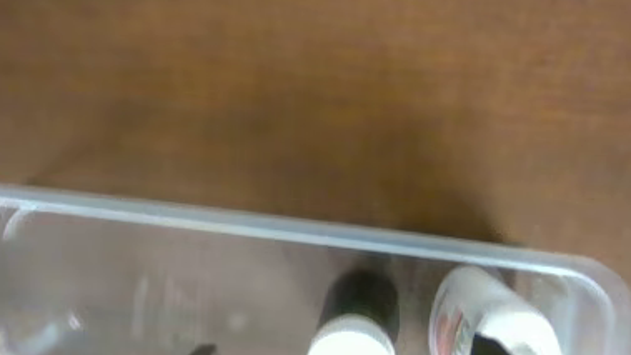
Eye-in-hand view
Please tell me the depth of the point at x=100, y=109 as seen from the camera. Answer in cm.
around 30.9 centimeters
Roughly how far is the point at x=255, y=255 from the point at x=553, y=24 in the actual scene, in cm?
around 20.1 centimeters
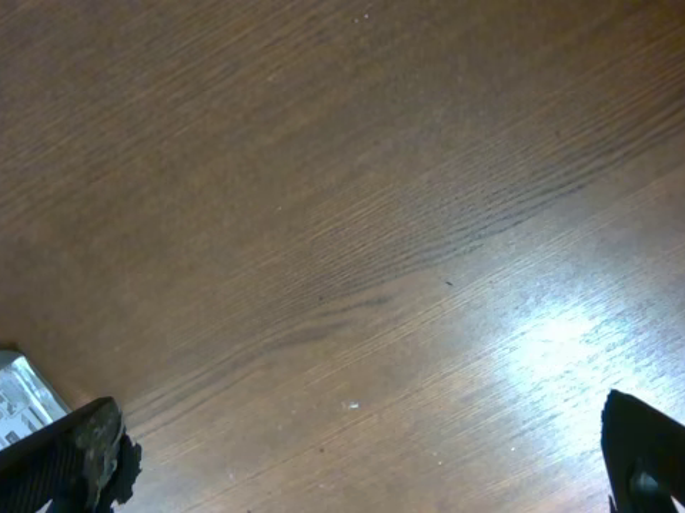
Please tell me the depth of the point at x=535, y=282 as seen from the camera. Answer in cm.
around 33.5 centimeters
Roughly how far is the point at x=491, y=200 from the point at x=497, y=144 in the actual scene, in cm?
around 3.8 centimeters
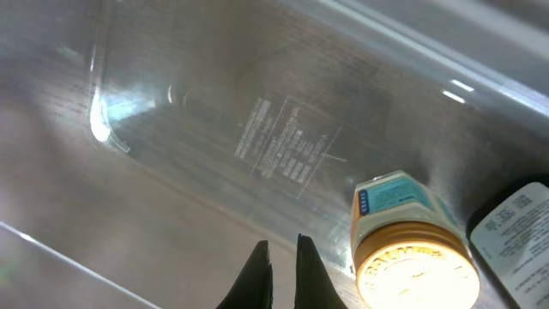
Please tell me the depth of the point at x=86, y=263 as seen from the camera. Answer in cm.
around 21.9 centimeters
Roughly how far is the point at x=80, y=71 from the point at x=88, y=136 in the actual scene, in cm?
around 4.0 centimeters
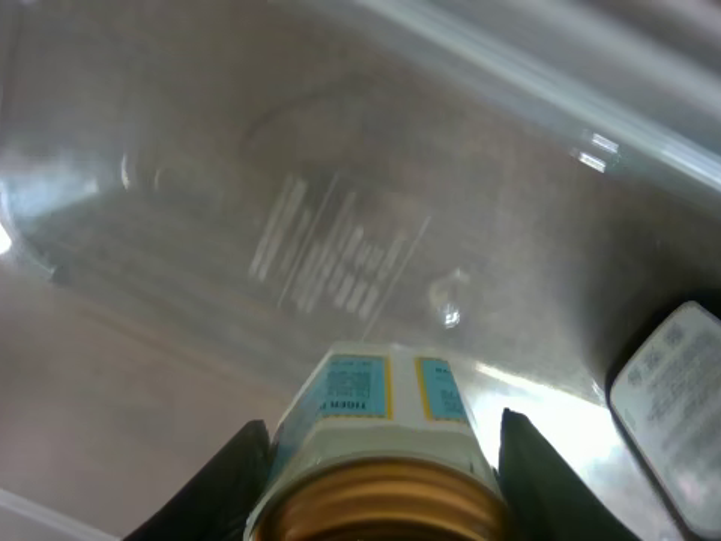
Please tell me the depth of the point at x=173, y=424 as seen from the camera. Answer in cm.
around 18.2 centimeters
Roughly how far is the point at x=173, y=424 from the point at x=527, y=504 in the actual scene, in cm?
around 14.8 centimeters
